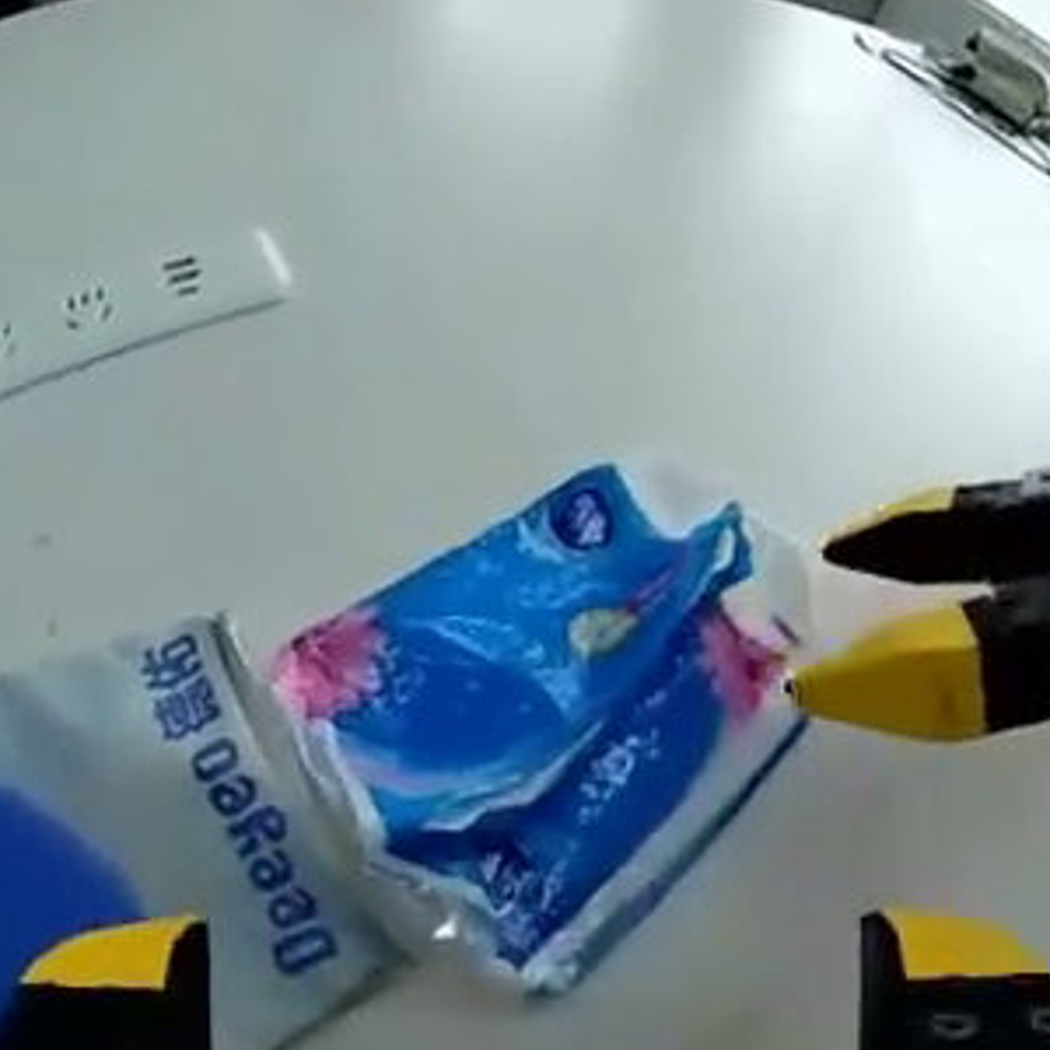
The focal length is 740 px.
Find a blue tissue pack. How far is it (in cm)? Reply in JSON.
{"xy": [540, 715], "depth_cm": 17.4}
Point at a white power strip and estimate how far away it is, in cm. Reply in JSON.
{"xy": [215, 278], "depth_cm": 25.6}
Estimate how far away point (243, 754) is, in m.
0.156
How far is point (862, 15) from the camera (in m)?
1.456
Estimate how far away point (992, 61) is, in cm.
80.0
